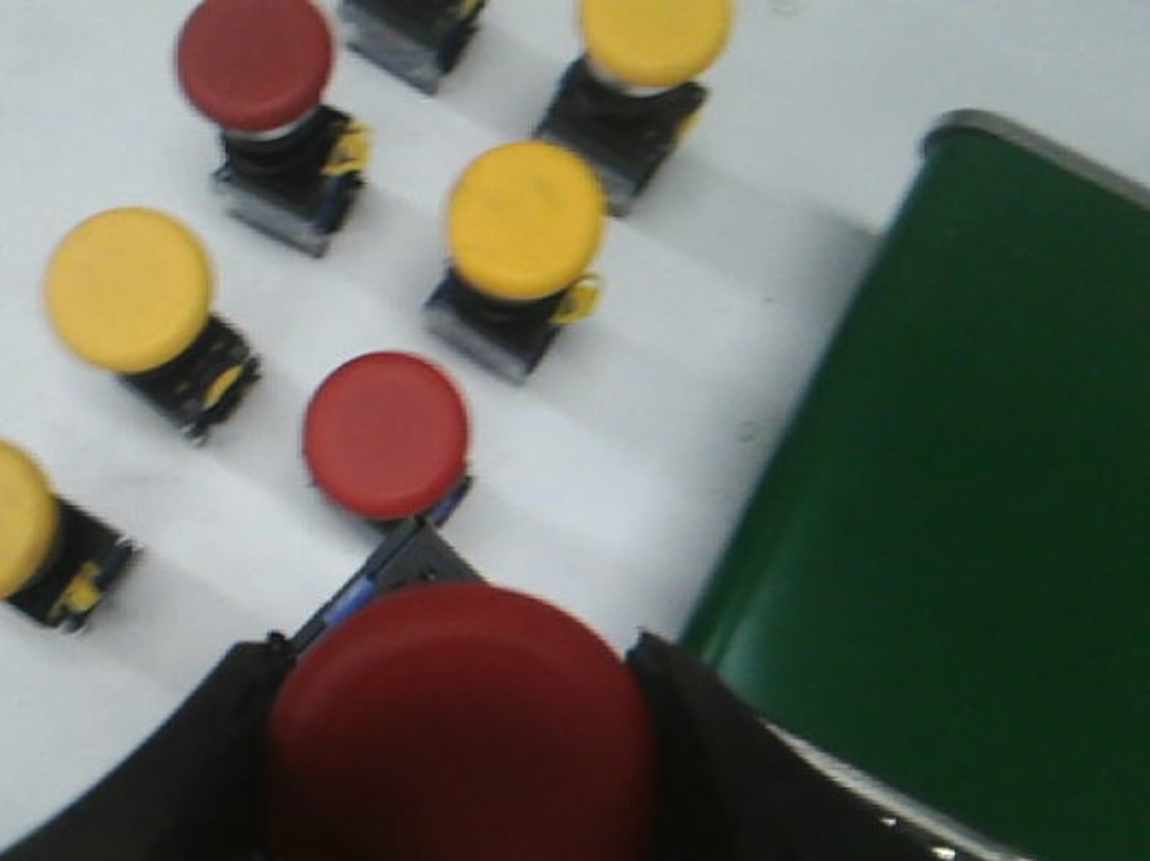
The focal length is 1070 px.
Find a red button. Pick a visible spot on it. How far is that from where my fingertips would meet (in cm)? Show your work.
Where the fingertips would meet: pixel (453, 780), depth ≈ 11.6 cm
Red button: pixel (254, 59), depth ≈ 25.3 cm
Forward = object depth - fingertip depth = 25.3 - 11.6 = 13.7 cm
Right of the fingertips ≈ -4.7 cm
Down from the fingertips ≈ -13.1 cm
Straight-line distance = √(forward² + right² + down²) = √(13.7² + (-4.7)² + (-13.1)²) = 19.5 cm
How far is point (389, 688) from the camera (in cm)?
9.8
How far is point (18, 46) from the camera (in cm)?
33.5
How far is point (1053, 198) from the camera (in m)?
0.258
